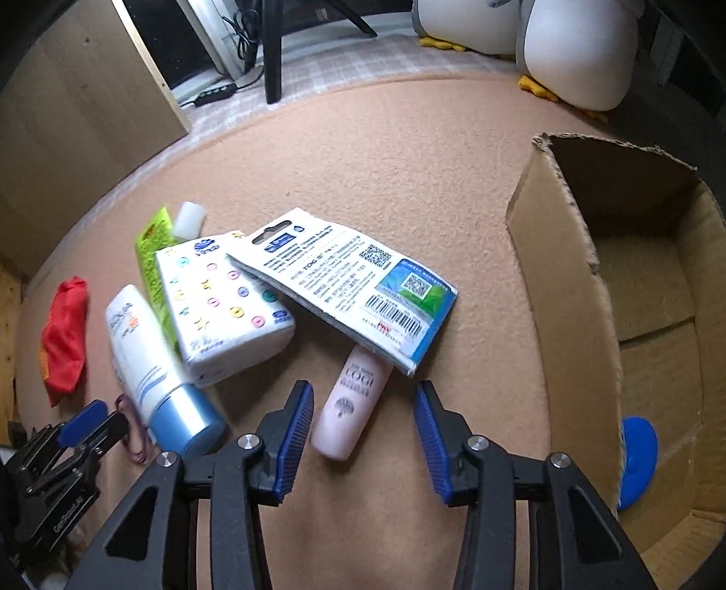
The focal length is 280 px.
> Which is the closer of the two, point (173, 464) or the cardboard box @ (569, 290)? Tell me briefly.
Point (173, 464), it seems.
> Camera distance of the card pack @ (347, 281)? Roughly is fine. Tell me briefly.
Its depth is about 126mm.
> how far away is point (500, 175) from the camera in this shot
Roughly is fine. Tell me briefly.
Estimated at 159mm.
> Which of point (414, 120) and the pink bottle @ (350, 406) is at the greater distance from the camera? Tell me briefly.
Point (414, 120) is further.
> Is it the case that point (240, 286) lies farther from the camera than point (454, 125)? Return a boolean.
false
> camera distance: point (207, 377) less than point (272, 206)? Return a boolean.
true
